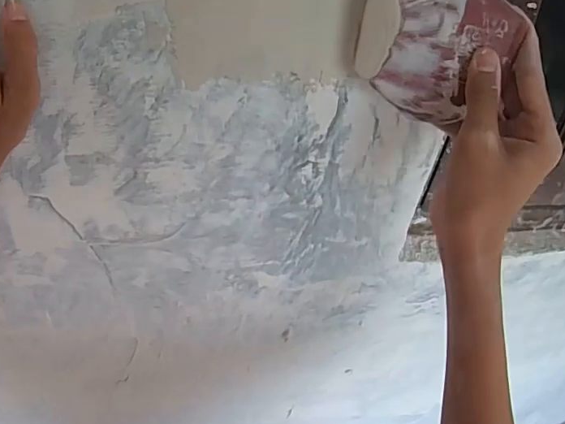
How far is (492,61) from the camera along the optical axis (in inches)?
10.52

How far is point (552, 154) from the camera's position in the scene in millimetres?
262

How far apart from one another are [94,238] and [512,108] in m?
0.312

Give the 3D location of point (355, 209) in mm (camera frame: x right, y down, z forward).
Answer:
(61, -2, 415)

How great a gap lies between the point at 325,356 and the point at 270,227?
0.236m

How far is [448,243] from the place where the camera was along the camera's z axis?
0.292m

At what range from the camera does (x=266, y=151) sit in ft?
1.161

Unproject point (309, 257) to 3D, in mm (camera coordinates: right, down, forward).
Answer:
(24, 40, 439)

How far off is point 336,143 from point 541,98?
15.7 cm

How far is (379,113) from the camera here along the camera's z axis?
0.359 metres

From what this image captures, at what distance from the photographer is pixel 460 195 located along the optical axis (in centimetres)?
27.1

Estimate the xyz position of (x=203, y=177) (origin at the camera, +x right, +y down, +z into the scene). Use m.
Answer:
(-0.056, -0.025, 0.356)

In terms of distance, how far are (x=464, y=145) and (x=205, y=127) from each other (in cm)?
16.7

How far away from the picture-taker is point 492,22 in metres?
0.260

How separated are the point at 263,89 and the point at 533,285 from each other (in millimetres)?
476

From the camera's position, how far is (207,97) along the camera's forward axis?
12.35 inches

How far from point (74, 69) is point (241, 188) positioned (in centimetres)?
15.1

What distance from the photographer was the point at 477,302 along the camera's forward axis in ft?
0.937
